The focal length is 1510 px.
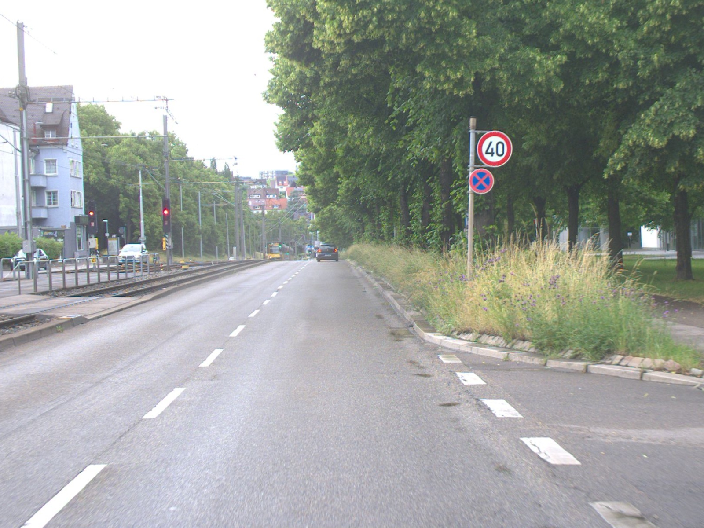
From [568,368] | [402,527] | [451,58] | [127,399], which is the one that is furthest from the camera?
[451,58]

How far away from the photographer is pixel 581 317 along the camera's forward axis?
739 inches

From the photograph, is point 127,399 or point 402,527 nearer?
point 402,527

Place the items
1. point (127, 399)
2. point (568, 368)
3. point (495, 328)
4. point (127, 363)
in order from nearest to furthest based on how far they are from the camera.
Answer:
point (127, 399), point (568, 368), point (127, 363), point (495, 328)

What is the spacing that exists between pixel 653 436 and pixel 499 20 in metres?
18.0

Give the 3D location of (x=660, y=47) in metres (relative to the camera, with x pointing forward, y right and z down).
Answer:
(29.58, 6.04, -4.21)

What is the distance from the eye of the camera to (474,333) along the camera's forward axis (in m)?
22.7

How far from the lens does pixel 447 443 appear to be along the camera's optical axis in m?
11.9

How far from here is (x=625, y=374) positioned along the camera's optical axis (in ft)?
57.0

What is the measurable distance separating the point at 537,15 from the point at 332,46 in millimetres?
4181

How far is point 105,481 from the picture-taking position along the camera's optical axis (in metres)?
9.83

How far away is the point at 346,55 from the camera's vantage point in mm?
32255

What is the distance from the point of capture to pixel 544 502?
29.9 ft

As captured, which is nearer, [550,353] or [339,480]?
[339,480]

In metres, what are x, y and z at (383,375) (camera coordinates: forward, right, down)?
(18.13, 0.38, 1.33)

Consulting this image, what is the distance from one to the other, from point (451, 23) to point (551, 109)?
6969mm

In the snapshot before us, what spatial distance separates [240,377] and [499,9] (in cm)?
1308

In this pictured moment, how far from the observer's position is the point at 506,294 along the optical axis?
2182 cm

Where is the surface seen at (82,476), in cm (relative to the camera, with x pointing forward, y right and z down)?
(1001, -179, 140)

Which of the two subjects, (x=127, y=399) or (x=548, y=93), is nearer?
(x=127, y=399)

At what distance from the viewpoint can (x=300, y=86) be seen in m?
39.5

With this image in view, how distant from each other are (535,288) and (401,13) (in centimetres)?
755

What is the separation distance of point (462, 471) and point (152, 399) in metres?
5.93
